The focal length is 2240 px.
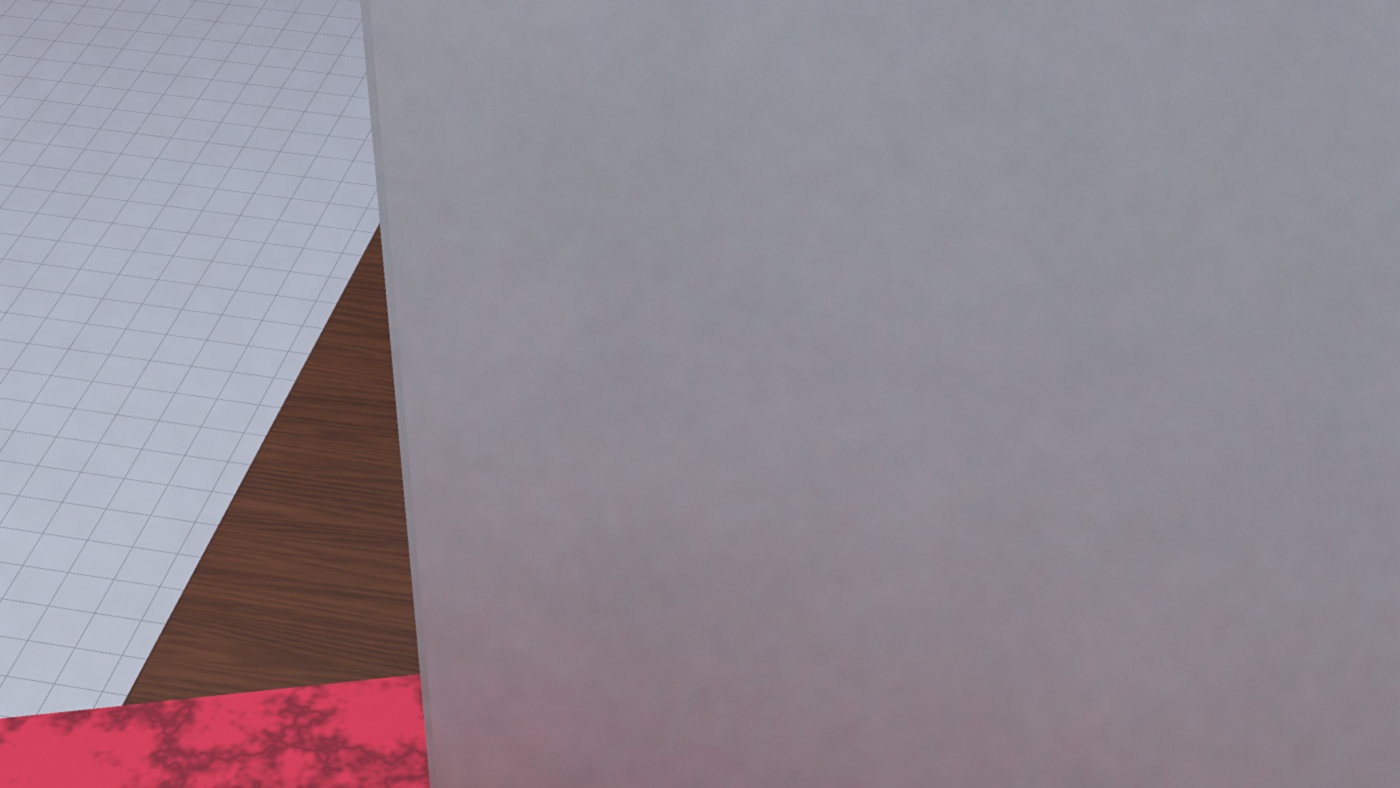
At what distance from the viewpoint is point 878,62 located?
0.55 m

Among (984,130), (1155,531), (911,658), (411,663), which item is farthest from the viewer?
(411,663)

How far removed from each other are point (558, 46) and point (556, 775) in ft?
0.91

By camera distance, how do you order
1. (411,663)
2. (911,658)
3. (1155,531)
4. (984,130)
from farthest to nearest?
(411,663), (911,658), (1155,531), (984,130)

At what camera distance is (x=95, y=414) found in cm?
194.4

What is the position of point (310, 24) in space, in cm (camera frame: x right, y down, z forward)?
(-42.8, -40.6, 246.3)

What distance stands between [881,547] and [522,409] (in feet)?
0.37

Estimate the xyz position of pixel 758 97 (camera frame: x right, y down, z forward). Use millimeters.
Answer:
(15, -75, 564)

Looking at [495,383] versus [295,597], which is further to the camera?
[295,597]

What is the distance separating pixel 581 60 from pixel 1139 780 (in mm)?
296

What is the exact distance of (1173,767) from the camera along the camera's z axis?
69.3cm

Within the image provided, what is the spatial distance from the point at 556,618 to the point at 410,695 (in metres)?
0.17

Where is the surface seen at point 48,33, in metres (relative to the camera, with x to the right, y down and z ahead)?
(-0.708, -0.392, 2.438)

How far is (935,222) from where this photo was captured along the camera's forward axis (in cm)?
57.9

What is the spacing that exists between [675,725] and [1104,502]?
0.545 ft

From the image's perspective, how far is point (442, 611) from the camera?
69.8cm

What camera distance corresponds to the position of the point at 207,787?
0.81 m

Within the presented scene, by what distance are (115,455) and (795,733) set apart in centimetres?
130.6

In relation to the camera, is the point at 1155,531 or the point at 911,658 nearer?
the point at 1155,531

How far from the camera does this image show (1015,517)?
63.8cm

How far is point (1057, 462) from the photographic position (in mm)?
623

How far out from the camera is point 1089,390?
60.6 centimetres
